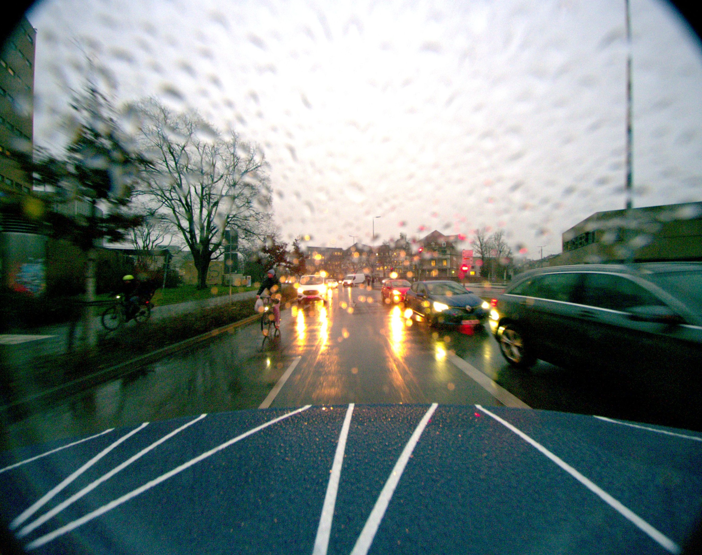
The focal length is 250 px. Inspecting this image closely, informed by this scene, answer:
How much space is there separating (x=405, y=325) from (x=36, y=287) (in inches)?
505

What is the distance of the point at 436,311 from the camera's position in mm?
7209

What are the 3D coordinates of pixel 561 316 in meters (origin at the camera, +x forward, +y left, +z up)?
(3.25, -2.76, -0.48)

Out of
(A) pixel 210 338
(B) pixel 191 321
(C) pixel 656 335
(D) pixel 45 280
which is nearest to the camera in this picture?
(C) pixel 656 335

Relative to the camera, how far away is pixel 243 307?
12214 millimetres

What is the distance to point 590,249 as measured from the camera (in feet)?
84.7

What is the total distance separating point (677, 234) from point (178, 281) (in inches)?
2139

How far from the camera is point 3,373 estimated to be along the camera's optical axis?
12.1ft

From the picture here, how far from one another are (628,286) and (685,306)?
99 centimetres

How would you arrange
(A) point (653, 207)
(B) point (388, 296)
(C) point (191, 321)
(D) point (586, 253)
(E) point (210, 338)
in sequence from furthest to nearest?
(D) point (586, 253)
(A) point (653, 207)
(B) point (388, 296)
(C) point (191, 321)
(E) point (210, 338)

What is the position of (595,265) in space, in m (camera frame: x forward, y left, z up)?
(26.69, -26.33, 1.58)

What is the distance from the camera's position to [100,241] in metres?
4.81

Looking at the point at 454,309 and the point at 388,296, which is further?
the point at 388,296

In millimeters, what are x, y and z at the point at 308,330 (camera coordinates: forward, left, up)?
(8371, 1495, -1704)

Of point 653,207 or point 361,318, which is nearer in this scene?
point 361,318

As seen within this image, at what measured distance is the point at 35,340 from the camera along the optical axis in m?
6.77

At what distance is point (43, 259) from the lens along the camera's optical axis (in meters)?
8.75

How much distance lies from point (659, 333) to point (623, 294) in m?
0.76

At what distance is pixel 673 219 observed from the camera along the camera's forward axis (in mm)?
21507

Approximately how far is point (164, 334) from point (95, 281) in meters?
27.2

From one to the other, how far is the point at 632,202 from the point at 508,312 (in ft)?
27.2

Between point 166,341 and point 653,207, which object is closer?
point 166,341

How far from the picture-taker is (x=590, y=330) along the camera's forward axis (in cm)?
279
